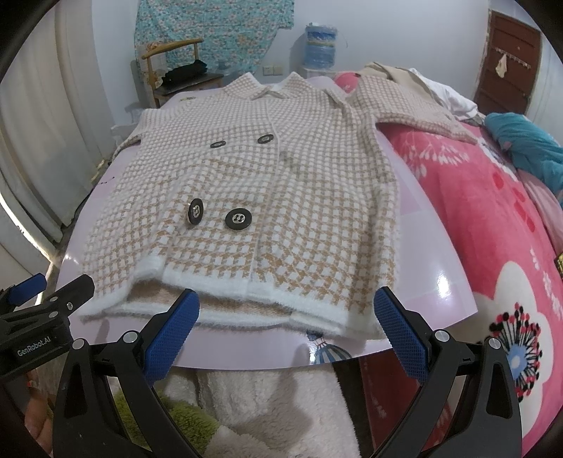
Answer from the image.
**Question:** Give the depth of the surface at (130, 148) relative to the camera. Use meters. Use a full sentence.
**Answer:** The surface at (130, 148) appears at a camera distance of 0.350 metres.

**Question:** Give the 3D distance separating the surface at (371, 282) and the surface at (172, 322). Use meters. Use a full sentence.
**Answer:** The real-world distance between the surface at (371, 282) and the surface at (172, 322) is approximately 0.151 metres.

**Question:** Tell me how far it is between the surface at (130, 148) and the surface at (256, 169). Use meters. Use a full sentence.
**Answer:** A straight line from the surface at (130, 148) to the surface at (256, 169) would be 0.325 metres long.

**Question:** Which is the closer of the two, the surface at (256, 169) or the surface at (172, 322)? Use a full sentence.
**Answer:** The nearer to the camera, of the surface at (256, 169) and the surface at (172, 322), is the surface at (172, 322).

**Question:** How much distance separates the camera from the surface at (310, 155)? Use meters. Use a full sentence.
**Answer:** The picture puts the surface at (310, 155) at a depth of 0.298 metres.

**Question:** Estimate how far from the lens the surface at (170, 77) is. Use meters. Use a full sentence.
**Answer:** The depth of the surface at (170, 77) is 0.935 metres.

